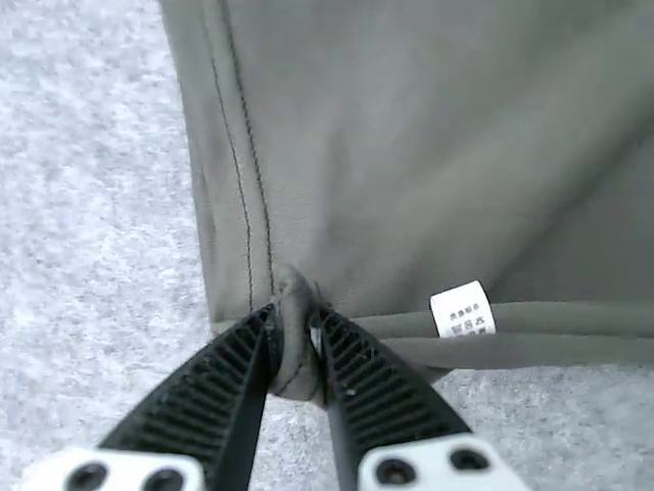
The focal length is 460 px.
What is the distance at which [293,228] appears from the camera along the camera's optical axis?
0.152m

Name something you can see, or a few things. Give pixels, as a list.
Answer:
- small white label (462, 309)

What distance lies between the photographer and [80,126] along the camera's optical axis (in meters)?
0.155

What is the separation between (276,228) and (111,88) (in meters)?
0.070

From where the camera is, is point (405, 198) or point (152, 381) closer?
point (405, 198)

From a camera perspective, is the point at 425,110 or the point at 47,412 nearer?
the point at 425,110

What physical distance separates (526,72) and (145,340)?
0.155 metres

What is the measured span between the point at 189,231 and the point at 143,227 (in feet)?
0.053

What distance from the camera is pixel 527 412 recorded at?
0.551 feet

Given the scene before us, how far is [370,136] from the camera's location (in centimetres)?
14.6

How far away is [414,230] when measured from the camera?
150mm

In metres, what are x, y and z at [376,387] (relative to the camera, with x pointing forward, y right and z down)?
(0.093, 0.012, 0.029)

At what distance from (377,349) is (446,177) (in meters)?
0.066

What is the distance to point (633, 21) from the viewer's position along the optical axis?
0.446ft

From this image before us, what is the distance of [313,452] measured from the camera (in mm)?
175

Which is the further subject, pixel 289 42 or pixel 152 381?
pixel 152 381

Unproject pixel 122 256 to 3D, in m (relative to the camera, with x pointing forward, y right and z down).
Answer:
(0.163, -0.067, 0.006)

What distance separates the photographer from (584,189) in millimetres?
145
